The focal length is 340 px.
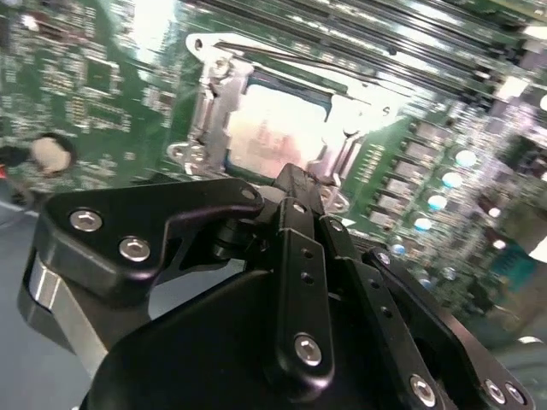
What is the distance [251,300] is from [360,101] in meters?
0.12

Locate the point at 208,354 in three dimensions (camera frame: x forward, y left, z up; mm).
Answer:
(61, 12, -28)

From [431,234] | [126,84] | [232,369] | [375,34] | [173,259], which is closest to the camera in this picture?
[232,369]

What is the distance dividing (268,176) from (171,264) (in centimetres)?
9.9

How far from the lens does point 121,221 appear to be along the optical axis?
0.245ft

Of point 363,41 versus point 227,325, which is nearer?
point 227,325

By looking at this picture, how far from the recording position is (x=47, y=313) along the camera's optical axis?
7.4 cm

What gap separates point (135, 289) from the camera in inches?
2.65

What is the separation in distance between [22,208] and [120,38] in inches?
4.81

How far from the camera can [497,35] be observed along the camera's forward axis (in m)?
0.14

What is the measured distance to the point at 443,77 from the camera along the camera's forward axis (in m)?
0.16

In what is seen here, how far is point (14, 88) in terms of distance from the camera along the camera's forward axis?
17.6 centimetres

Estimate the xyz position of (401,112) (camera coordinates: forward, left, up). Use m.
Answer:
(0.167, -0.064, 0.045)

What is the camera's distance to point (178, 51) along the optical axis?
16.1cm

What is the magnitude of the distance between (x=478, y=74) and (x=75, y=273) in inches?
6.80

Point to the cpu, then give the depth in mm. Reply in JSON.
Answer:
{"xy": [272, 129], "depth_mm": 168}

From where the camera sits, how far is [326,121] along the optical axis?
0.17 meters
